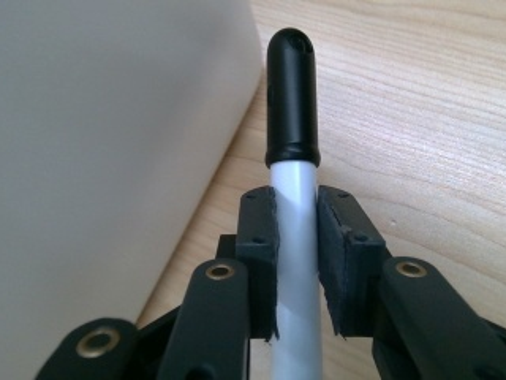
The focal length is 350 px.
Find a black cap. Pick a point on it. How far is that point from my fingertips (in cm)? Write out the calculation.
Where the fingertips would meet: pixel (292, 209), depth: about 11.2 cm
Black cap: pixel (293, 102), depth: about 9.5 cm
Forward = object depth - fingertip depth = 9.5 - 11.2 = -1.7 cm
Right of the fingertips: about -0.1 cm
Down from the fingertips: about -3.1 cm
Straight-line distance = sqrt(forward^2 + right^2 + down^2) = sqrt((-1.7)^2 + (-0.1)^2 + (-3.1)^2) = 3.5 cm
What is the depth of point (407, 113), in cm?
15.5
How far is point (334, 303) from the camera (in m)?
0.079
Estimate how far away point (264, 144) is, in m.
0.165
